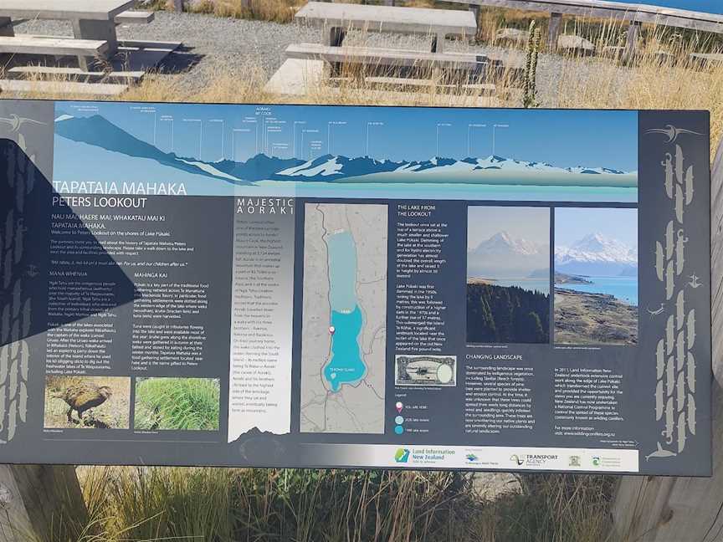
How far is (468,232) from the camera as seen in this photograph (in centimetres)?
207

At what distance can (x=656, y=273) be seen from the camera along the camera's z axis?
2039mm

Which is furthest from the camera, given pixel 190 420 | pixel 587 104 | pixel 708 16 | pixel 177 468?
pixel 708 16

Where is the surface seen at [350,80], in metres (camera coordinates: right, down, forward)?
(-0.09, -1.58, 6.25)

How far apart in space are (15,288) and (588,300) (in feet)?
5.16

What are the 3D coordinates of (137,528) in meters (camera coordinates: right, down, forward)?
(-0.71, 0.81, 2.39)

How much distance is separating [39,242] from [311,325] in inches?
31.2

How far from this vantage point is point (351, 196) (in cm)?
209

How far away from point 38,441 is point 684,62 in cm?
723

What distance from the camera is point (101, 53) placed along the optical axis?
7.98m

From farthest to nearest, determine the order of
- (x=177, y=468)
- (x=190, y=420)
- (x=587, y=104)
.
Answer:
(x=587, y=104) > (x=177, y=468) > (x=190, y=420)

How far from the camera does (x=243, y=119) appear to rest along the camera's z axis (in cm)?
212

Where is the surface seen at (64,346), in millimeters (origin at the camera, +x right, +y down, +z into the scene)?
(-818, 208, 2074)

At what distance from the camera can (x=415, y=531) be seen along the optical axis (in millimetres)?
2719

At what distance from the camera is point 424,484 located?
2889mm

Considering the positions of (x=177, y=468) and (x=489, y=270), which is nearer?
(x=489, y=270)

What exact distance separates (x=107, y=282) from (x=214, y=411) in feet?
1.52

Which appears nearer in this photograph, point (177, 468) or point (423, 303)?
point (423, 303)

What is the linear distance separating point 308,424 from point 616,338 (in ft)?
2.83

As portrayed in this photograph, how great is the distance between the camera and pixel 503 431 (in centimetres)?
202

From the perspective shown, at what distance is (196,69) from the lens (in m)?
8.86

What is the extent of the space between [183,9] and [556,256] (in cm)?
1236

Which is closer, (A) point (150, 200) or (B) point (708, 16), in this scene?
(A) point (150, 200)
